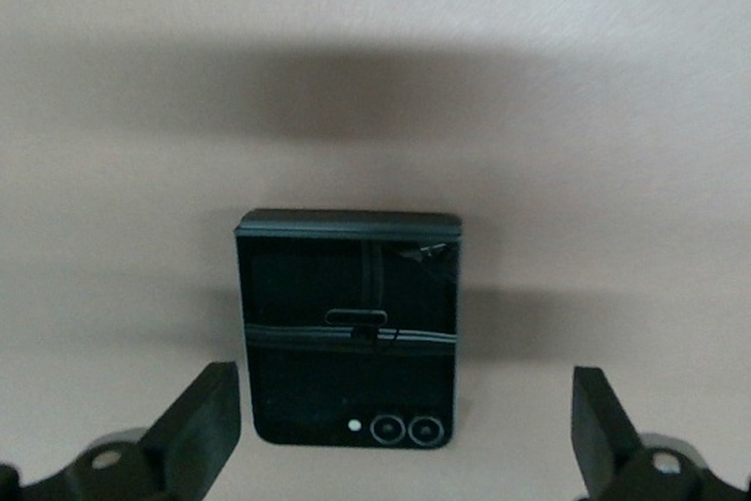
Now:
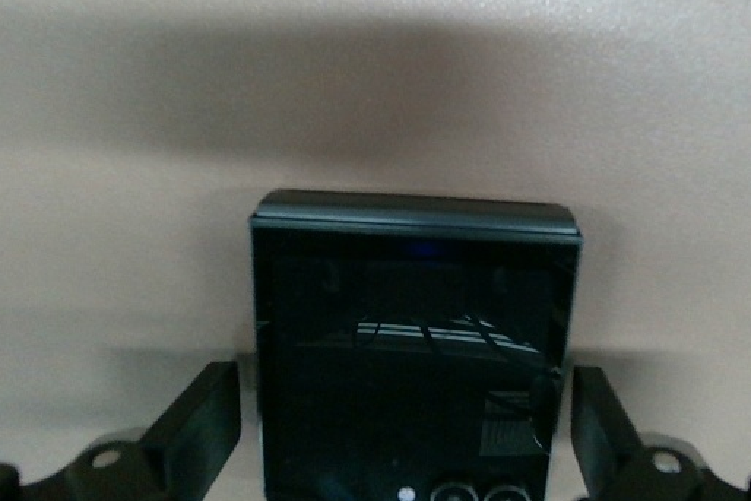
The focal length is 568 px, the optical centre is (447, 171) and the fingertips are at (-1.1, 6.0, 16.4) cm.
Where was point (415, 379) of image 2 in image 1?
[354, 337]
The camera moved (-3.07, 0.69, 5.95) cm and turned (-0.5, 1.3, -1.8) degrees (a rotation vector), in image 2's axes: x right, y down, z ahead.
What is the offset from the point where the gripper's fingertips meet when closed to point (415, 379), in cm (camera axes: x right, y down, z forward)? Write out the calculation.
In image 1: (354, 337)
Lens distortion: small
Corrected for the turn = (354, 337) rotated by (0.5, -1.3, 1.8) degrees = (336, 329)
Shift in x = 336 - 415 = -79 px
Pixels from centre = 336 - 447 = -111 px
Depth = (focal length * move right - pixels from centre * move ahead) / shift = (568 * (-3.07) - (-111) * 5.95) / (-79) = (-1743.76 - (-660.45)) / (-79) = -1083.31 / (-79) = 13.7 cm
Right of the camera = (x - centre x) * depth / focal length = (415 - 447) * 13.7 / 568 = -0.8 cm
Down from the camera = (y - centre y) * depth / focal length = (379 - 171) * 13.7 / 568 = 5.0 cm
Offset = (right, down, depth) - fingertips = (-0.8, 5.0, 13.7) - (-1.1, 6.0, 16.4) = (0.3, -1.0, -2.7) cm
Would closing now pinch that exact spot? maybe
